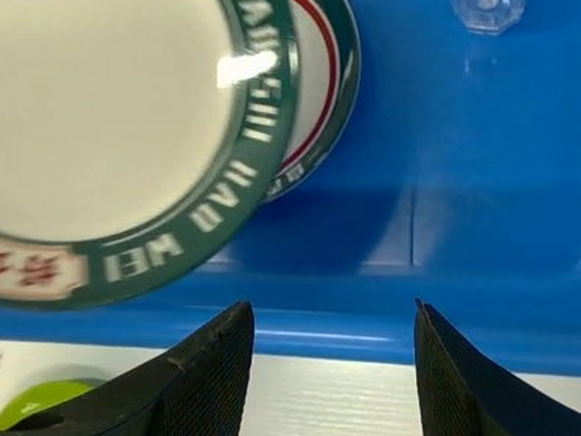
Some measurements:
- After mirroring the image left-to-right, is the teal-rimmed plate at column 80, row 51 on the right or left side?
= right
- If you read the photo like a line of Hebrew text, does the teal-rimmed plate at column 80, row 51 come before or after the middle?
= after
